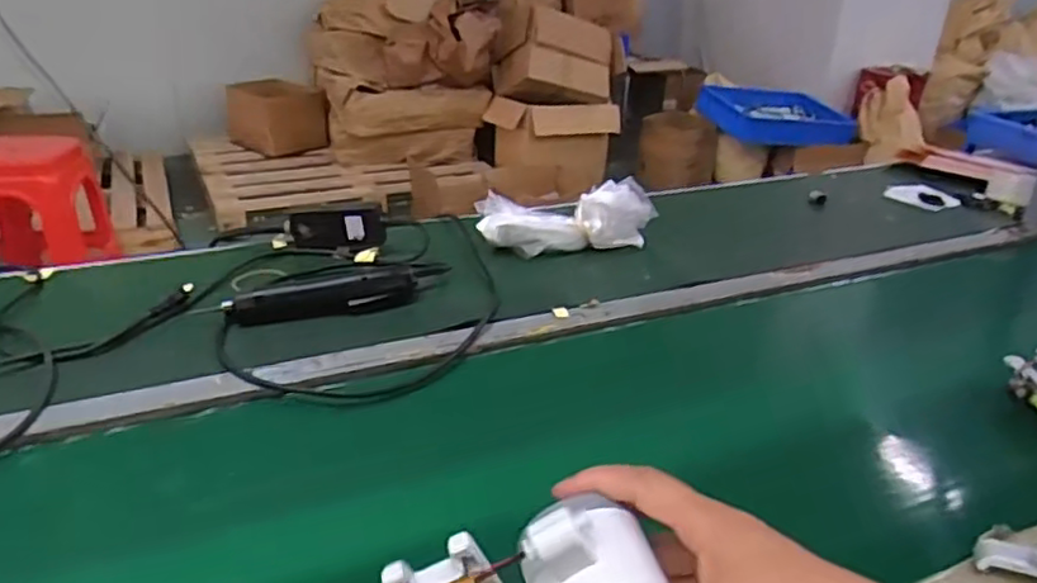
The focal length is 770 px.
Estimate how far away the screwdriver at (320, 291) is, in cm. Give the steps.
Opposite edges: (219, 305), (441, 281)
Real size parallel to the image plane ≈ 24.6 cm
Size in the image = sqrt((441 - 219)^2 + (305 - 281)^2) = 223 px
Depth = focal length * real size / size in the image = 770 * 24.6 / 223 = 84.9 cm
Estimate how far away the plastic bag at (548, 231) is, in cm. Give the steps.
Opposite edges: (476, 228), (657, 211)
Real size parallel to the image plane ≈ 24.2 cm
Size in the image = sqrt((657 - 476)^2 + (228 - 211)^2) = 182 px
Depth = focal length * real size / size in the image = 770 * 24.2 / 182 = 102.4 cm
